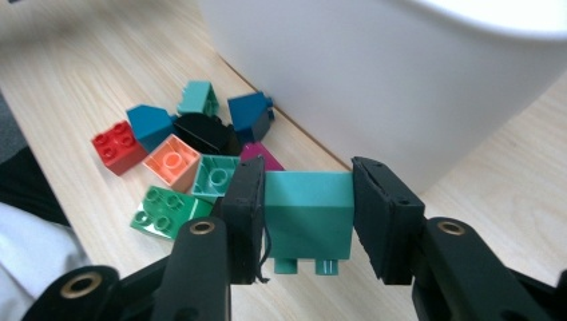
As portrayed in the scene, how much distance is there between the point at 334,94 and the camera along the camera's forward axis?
0.543 feet

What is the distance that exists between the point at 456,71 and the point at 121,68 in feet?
1.00

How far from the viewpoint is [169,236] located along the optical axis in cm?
19.1

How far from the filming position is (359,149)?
18.9 cm

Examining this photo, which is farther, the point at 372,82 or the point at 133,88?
the point at 133,88

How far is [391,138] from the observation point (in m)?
0.16

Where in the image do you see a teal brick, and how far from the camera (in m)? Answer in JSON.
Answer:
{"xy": [308, 218], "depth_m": 0.094}

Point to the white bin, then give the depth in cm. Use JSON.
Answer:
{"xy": [403, 80], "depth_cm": 12.1}

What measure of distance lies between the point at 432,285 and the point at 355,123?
0.12 meters

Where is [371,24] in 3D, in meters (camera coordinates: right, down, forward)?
(0.034, -0.052, 0.112)

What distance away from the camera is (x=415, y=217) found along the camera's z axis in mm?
71

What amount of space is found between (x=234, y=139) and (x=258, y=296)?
109 millimetres

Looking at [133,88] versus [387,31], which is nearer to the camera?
[387,31]

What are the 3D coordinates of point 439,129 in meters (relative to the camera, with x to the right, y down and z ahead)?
(0.071, -0.014, 0.131)

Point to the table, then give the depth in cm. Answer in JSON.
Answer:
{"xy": [82, 80], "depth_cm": 29.0}

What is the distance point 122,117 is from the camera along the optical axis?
0.27m

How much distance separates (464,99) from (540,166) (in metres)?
0.17

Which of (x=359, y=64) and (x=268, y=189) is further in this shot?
(x=359, y=64)

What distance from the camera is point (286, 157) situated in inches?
9.30

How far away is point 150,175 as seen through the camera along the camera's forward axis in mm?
234
